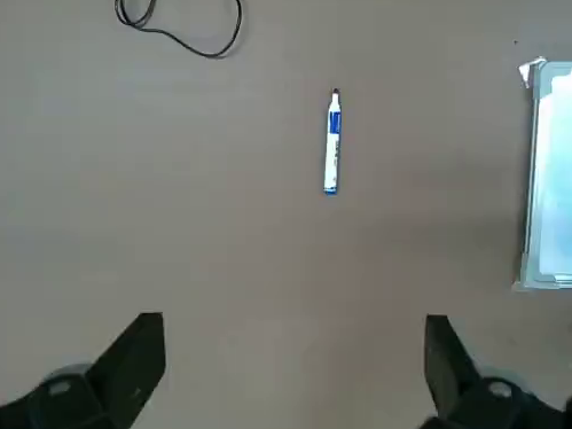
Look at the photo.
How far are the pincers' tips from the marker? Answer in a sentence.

From the end effector fingertips to the marker it is 443 mm.

